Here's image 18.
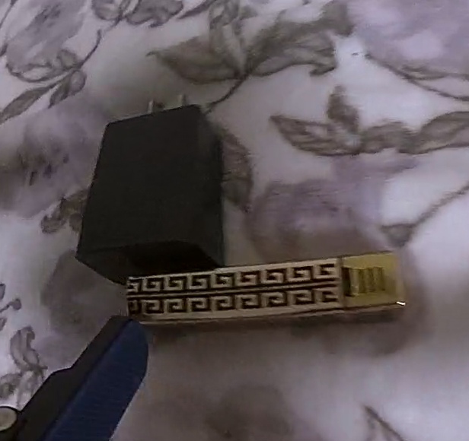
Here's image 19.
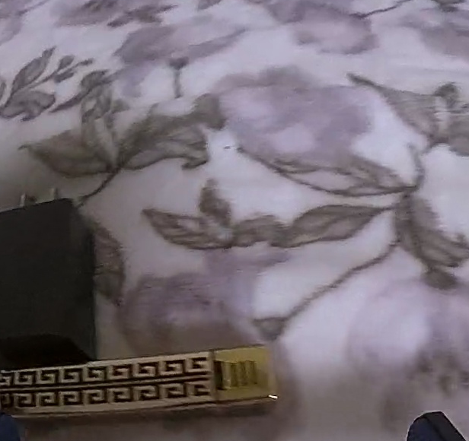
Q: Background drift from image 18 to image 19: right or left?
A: Left.
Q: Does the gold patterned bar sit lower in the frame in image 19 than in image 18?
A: Yes.
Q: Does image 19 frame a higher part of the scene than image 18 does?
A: Yes.
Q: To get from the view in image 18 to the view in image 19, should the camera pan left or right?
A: Right.
